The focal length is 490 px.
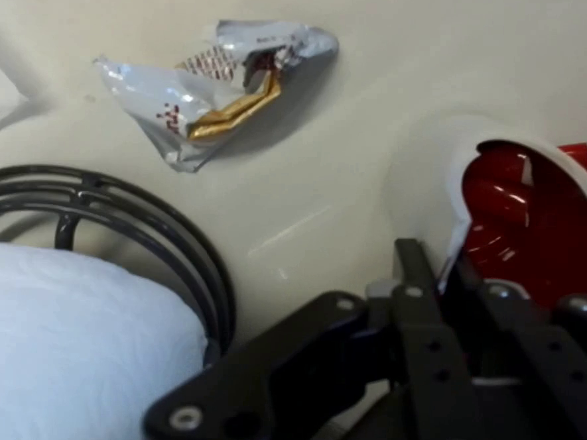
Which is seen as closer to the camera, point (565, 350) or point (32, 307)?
point (565, 350)

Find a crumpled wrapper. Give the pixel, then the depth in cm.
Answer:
(175, 101), 19.5 cm

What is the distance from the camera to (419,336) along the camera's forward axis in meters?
0.098

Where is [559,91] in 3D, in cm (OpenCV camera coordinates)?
(12.7, -6.1, 22.2)

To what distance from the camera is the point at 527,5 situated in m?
0.207

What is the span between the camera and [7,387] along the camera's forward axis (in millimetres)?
150

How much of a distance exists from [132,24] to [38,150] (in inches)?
3.10

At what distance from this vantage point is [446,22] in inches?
8.35

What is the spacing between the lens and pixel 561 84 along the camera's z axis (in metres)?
0.221

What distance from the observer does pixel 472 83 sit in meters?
0.223

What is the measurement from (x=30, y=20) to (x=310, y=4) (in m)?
0.121

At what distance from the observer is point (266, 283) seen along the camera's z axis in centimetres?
27.7

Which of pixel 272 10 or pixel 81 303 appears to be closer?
pixel 81 303

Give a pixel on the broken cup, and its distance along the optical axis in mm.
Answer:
(540, 230), 176 mm

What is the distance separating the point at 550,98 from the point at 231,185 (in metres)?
0.162

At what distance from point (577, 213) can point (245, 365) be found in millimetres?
132

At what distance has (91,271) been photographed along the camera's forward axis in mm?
208

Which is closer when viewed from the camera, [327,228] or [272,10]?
[272,10]

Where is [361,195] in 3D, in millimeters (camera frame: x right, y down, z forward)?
(36, -13, 250)
